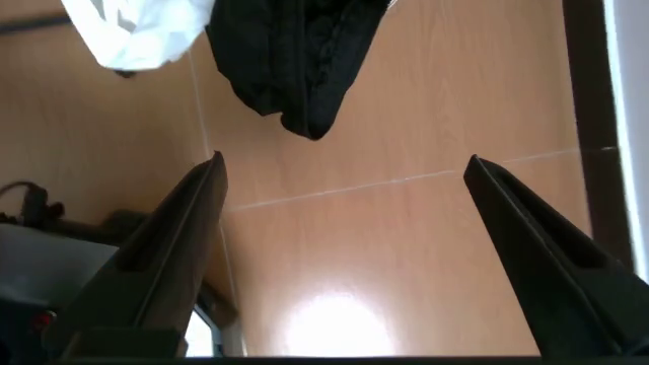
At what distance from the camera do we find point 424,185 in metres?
0.71

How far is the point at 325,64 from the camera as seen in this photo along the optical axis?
361mm

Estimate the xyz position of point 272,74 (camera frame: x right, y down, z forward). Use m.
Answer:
(-0.057, -0.119, 0.364)

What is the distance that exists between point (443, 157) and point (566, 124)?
279mm

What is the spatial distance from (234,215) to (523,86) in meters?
0.68

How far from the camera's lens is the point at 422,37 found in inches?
28.08

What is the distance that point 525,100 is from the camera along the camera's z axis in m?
0.71

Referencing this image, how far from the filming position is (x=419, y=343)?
69.7 centimetres

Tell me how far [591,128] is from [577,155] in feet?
0.21

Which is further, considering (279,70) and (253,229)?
(253,229)

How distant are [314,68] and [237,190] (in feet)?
1.33

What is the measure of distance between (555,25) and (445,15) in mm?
241

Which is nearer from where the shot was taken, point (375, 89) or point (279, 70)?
point (279, 70)

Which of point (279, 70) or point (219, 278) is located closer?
point (279, 70)

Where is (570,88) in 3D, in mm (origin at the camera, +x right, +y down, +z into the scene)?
(534, -204, 717)

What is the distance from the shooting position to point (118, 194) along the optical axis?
0.70 m

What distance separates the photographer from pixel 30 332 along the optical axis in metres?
0.44

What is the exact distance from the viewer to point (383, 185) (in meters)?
0.71

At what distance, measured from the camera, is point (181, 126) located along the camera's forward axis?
70.5 cm

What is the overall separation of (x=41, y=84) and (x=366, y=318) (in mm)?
854

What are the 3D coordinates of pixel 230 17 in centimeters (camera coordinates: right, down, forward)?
(-10.0, -17.6, 35.2)
